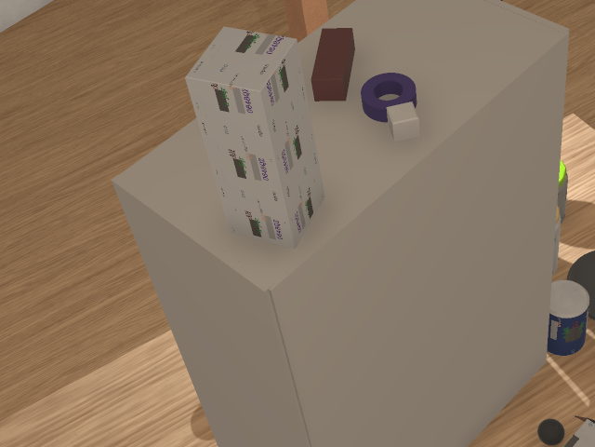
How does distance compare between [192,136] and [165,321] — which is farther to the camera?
[165,321]

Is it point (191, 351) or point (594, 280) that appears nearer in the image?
point (191, 351)

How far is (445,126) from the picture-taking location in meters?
1.041

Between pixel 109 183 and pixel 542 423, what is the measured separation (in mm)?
2010

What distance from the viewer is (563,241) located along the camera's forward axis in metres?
1.751

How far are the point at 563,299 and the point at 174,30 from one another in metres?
2.479

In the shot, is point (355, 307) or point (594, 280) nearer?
point (355, 307)

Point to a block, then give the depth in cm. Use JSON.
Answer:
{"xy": [403, 121], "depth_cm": 101.6}

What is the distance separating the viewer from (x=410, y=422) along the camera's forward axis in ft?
4.299

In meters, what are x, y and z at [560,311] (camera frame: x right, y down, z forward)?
(0.401, 0.134, 1.521)

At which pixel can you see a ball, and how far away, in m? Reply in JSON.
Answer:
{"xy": [550, 432], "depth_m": 1.468}

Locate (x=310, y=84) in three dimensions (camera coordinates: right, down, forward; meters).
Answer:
(0.014, -0.156, 1.118)

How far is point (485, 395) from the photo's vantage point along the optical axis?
1.465 m

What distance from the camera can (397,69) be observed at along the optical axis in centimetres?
111.4

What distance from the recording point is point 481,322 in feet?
4.343

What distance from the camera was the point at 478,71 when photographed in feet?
3.583

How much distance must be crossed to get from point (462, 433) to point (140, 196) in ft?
2.247

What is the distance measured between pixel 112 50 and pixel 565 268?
238.0cm

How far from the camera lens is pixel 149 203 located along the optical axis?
3.369ft
